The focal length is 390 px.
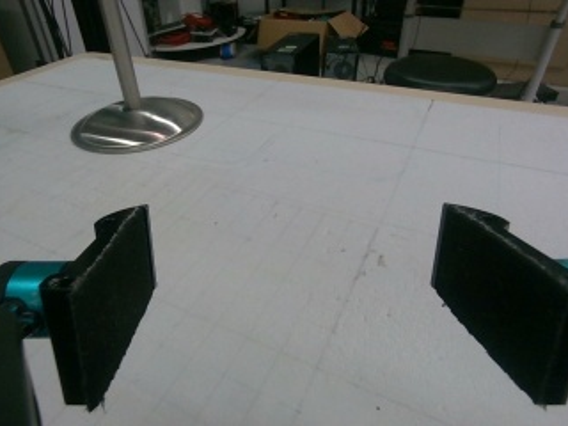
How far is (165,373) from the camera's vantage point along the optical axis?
0.624 feet

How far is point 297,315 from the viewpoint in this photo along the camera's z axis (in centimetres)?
22.0

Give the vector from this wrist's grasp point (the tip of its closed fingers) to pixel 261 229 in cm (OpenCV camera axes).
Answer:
(-1.6, 0.6, 16.8)

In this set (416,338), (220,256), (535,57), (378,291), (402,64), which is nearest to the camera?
(416,338)

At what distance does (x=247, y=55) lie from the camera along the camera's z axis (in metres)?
3.026

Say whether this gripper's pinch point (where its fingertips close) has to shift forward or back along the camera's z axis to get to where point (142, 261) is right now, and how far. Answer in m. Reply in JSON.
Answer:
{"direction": "back", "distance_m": 0.020}

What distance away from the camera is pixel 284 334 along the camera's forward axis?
210 mm

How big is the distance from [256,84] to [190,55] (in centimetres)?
283.5

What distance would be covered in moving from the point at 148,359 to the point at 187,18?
10.991ft

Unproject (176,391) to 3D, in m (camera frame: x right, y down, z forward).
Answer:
(-0.052, 0.086, 0.183)

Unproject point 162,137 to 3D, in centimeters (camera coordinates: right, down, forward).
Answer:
(-12.7, -7.8, 39.1)

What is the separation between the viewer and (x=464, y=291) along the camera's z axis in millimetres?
96

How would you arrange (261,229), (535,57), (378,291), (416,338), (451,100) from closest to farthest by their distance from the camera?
(416,338)
(378,291)
(261,229)
(451,100)
(535,57)

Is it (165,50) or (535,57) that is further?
(165,50)

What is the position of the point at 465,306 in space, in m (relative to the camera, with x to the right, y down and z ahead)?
(0.043, 0.022, 0.095)

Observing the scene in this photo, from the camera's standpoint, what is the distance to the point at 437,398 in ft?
0.605

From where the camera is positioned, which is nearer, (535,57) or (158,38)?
(535,57)

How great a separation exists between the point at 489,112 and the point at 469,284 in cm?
41.1

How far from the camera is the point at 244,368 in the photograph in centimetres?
19.4

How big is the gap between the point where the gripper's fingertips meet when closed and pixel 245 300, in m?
0.126

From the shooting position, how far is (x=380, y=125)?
41.7 centimetres

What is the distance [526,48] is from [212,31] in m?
2.159

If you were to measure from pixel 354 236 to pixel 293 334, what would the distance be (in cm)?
9.1

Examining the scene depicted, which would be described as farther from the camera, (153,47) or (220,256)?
(153,47)

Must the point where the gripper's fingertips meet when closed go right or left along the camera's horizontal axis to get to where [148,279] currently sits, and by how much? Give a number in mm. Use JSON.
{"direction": "left", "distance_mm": 34}

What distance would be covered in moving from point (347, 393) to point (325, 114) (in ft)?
1.066

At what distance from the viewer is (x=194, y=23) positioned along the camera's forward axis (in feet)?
9.820
